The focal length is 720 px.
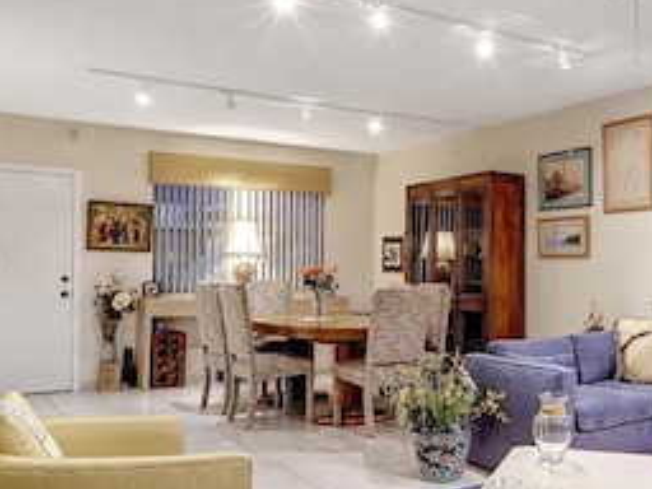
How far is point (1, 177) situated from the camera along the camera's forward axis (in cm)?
702

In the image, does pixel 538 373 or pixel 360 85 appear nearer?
pixel 538 373

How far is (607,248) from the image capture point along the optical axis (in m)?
5.15

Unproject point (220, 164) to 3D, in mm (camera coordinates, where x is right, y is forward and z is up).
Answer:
(-991, 7722, 808)

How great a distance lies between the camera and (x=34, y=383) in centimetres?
712

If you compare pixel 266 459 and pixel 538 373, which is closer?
pixel 538 373

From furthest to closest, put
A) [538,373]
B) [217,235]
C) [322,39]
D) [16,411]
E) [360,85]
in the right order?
[217,235]
[360,85]
[322,39]
[538,373]
[16,411]

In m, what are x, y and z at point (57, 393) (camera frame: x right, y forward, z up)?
(-2.32, 7.12, -1.35)

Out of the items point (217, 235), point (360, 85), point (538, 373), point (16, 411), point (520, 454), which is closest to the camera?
point (16, 411)

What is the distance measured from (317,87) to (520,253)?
7.08 ft

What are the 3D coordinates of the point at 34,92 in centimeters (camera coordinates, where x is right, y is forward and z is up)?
(-211, 608, 114)

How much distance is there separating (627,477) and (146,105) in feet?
16.3

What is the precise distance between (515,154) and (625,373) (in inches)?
98.3

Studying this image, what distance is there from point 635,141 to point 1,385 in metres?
5.78

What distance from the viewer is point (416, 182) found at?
25.0 ft

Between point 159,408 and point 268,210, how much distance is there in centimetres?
268

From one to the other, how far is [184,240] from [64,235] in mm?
1065

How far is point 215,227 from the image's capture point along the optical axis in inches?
309

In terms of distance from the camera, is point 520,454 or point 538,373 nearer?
point 520,454

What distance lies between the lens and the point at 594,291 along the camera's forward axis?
526 centimetres

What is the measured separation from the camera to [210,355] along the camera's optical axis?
240 inches

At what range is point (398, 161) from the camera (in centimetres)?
799

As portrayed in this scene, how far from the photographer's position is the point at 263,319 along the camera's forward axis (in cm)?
572
